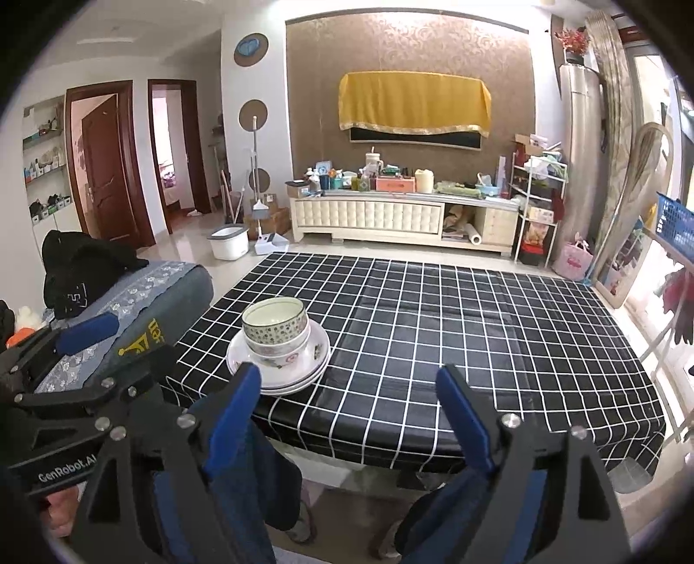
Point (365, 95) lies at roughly 161.4 cm from the camera.
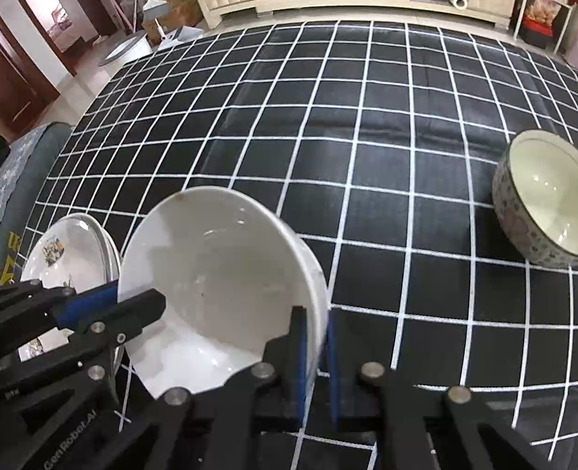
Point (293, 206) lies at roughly 22.3 cm from the camera.
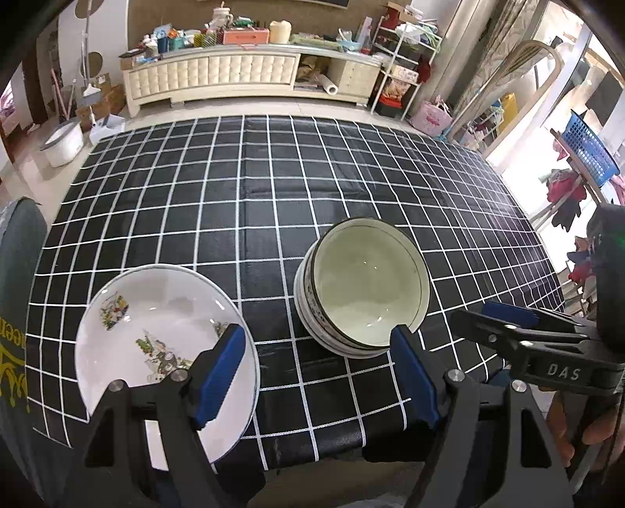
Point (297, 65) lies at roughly 115.9 cm from the camera.
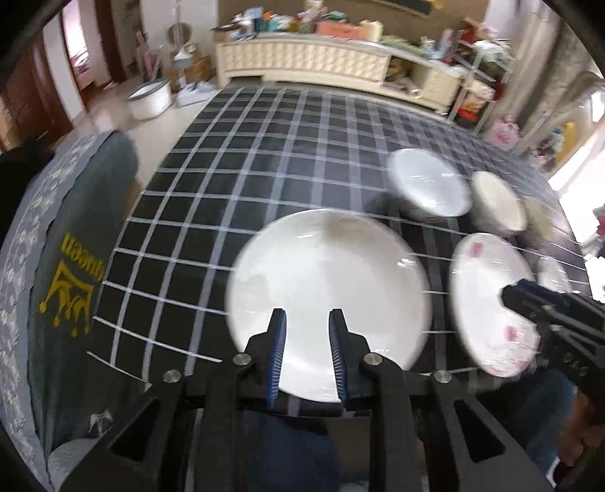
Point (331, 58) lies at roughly 111.5 cm from the camera.
